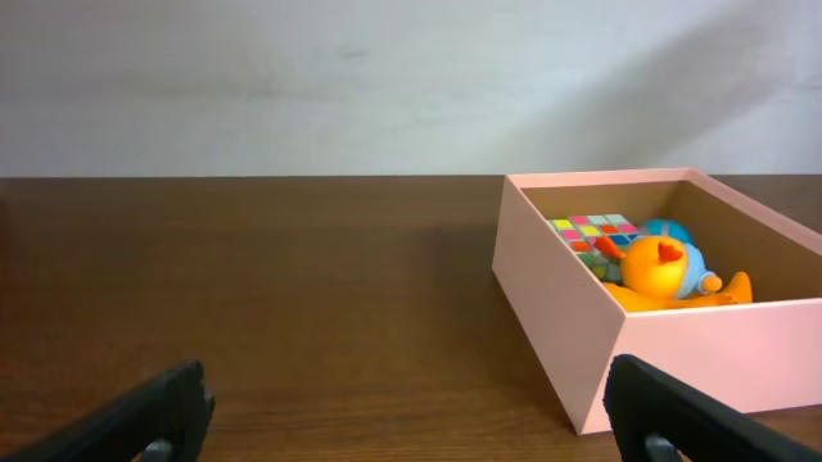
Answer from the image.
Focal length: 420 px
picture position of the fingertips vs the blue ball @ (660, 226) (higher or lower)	lower
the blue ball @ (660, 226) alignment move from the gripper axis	right by 23.0 cm and down by 9.2 cm
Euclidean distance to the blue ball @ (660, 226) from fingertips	37.2 cm
